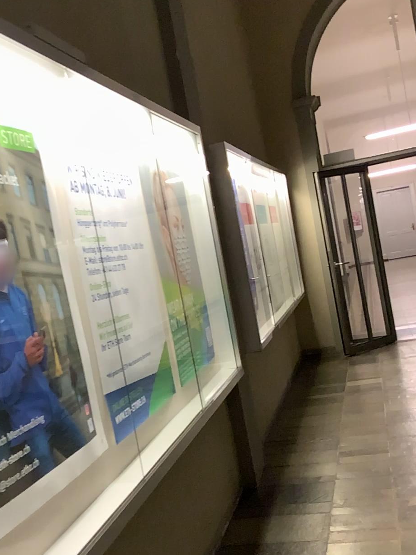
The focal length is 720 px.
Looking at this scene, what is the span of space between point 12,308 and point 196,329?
1.96m

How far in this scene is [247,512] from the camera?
4.05 meters

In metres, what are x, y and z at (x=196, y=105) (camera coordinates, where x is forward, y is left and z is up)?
(4.64, 0.08, 1.10)

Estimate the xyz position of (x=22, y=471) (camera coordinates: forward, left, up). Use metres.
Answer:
(1.85, 0.48, -0.51)

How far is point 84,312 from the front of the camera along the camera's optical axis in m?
2.43

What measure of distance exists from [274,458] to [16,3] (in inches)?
135

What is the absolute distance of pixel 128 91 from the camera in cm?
317

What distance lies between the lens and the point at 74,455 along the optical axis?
2.13 m

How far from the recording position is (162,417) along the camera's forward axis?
3.00 meters

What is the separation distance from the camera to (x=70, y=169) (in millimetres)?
2533

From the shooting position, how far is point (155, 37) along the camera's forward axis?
4228 mm

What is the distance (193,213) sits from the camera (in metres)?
4.01

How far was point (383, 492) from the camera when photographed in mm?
3993

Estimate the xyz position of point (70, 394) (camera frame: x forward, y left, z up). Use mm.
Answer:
(2239, 431, -367)
